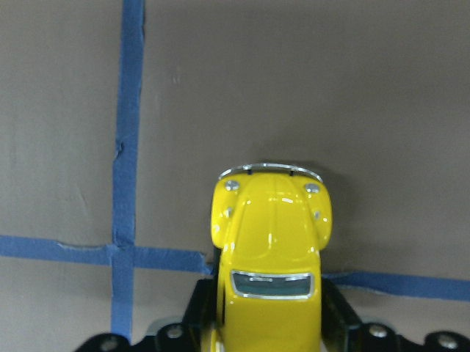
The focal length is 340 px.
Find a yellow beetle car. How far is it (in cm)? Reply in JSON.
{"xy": [272, 215], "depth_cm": 12.9}
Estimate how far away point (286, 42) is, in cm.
14.6
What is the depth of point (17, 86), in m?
0.15
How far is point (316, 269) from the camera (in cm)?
12.6
